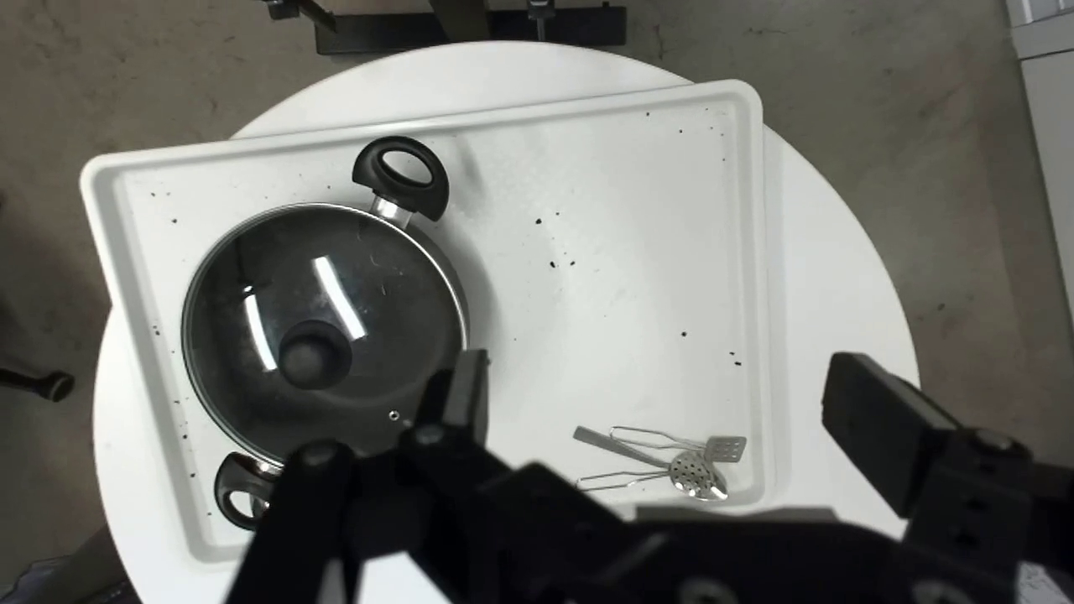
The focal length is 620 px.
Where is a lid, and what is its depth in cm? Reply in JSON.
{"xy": [377, 309], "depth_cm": 60.5}
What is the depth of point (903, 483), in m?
0.130
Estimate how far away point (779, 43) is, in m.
1.285
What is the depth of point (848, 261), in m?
0.618
